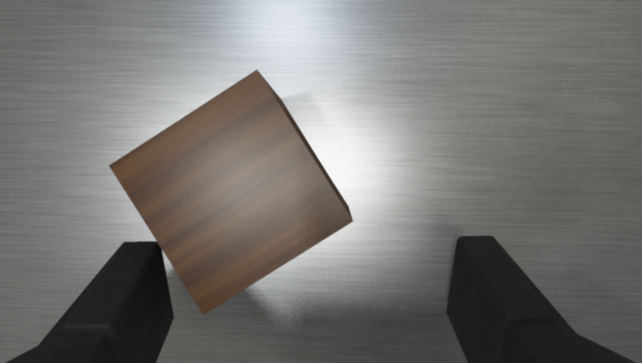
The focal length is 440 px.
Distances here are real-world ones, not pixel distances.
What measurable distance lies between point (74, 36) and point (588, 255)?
0.158 metres

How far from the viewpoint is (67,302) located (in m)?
0.127

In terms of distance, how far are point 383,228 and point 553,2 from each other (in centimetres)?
7.8

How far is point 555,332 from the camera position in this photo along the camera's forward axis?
0.252 ft

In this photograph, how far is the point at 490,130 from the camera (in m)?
0.121

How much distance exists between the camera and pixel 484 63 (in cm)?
12.1

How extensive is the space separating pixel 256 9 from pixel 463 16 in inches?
2.28

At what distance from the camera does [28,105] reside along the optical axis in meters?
0.126

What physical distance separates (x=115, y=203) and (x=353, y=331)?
0.256ft

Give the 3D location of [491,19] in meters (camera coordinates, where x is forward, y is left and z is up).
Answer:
(0.120, -0.047, 0.045)

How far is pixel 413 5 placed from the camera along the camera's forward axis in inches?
4.76

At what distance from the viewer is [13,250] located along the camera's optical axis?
12.8 centimetres

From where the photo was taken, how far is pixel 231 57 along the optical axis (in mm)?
123

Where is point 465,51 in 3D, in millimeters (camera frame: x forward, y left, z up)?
(121, -40, 36)

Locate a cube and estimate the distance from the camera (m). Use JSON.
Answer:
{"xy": [232, 191], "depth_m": 0.088}
